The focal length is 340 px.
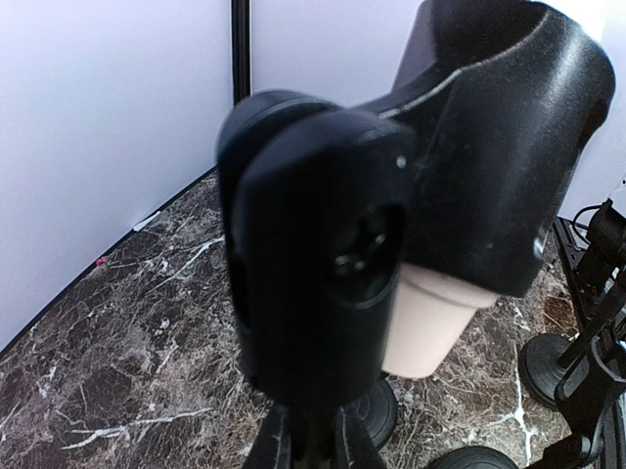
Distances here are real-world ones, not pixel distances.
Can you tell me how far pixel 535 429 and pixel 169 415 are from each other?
0.384 metres

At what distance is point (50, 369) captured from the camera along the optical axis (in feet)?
0.965

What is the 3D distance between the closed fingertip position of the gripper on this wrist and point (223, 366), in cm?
26.9

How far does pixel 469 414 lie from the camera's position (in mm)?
285

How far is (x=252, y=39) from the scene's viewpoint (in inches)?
25.82

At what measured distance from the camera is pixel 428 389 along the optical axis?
1.030ft

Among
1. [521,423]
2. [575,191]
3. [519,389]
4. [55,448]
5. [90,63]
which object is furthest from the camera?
[575,191]

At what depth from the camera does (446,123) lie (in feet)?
0.152

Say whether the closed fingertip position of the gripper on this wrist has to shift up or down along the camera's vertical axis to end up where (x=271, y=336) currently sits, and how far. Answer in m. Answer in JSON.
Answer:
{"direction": "up", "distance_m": 0.038}

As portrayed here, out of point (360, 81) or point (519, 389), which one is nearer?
point (519, 389)

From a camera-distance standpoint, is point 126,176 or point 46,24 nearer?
point 46,24

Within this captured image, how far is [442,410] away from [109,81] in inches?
23.73

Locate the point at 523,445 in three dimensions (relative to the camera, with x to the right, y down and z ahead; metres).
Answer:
(0.226, 0.216, 0.248)

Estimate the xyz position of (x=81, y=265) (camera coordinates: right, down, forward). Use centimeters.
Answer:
(-34.8, 4.6, 44.3)

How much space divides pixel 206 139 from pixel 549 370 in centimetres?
72.2

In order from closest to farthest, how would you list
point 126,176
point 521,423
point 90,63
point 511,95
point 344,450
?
point 511,95 → point 344,450 → point 521,423 → point 90,63 → point 126,176

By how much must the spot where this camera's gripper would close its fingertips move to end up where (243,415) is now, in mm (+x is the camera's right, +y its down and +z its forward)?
(-62, 120, 196)

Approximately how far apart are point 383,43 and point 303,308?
2.176ft

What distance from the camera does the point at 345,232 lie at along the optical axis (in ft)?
0.142

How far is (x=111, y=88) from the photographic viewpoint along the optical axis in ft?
1.353

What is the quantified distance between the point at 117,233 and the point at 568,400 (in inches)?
23.80

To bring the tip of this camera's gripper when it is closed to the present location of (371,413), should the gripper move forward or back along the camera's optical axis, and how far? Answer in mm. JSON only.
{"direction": "forward", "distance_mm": 185}

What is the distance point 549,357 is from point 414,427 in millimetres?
194

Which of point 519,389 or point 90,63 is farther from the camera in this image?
point 90,63

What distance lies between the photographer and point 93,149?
417 mm

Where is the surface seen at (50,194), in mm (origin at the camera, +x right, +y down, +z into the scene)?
(-347, -56, 365)

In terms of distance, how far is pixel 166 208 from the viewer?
56.4 centimetres
